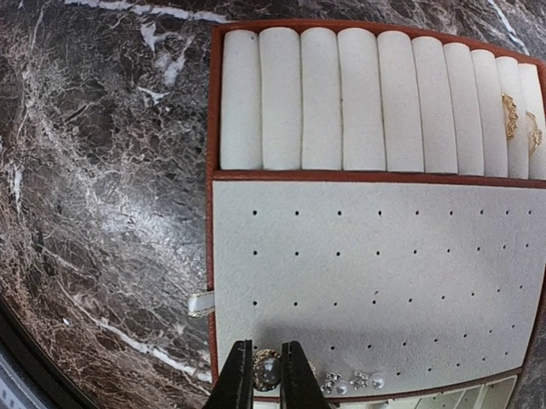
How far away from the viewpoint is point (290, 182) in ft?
0.323

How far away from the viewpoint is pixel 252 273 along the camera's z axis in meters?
0.101

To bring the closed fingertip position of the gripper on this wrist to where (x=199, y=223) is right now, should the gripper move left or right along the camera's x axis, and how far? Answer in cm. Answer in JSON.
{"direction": "left", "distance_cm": 2.9}

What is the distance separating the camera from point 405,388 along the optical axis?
0.096 metres

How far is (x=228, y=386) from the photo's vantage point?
0.065m

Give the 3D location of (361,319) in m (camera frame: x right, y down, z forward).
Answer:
(0.035, 0.042, 0.098)

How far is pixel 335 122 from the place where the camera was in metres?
0.099

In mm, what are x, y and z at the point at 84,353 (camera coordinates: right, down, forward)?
(-109, 89, 137)

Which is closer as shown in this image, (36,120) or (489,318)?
(489,318)

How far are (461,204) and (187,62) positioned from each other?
0.437 feet

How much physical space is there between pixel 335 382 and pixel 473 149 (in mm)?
105

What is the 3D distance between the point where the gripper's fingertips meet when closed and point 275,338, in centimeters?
0.9

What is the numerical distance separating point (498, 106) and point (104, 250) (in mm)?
195

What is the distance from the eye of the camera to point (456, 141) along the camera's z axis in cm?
9.4

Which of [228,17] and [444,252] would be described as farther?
[228,17]

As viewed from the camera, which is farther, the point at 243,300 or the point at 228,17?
the point at 228,17

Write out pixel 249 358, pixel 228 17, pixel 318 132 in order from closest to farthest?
pixel 249 358, pixel 318 132, pixel 228 17

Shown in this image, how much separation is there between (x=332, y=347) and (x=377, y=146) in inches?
3.01

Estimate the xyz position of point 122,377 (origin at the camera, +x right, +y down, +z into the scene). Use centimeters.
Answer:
(-8.2, 10.0, 13.5)

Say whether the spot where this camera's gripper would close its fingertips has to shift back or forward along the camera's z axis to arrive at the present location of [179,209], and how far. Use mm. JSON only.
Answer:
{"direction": "forward", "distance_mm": 33}

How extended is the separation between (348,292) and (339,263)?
0.011 metres

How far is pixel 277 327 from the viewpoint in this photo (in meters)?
0.101

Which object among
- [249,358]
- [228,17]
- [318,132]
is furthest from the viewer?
[228,17]

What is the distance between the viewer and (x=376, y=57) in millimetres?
96

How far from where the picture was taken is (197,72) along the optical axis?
12.4cm

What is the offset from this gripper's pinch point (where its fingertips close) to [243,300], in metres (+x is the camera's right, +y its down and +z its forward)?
(-0.008, -0.018, 0.008)

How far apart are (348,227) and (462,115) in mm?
65
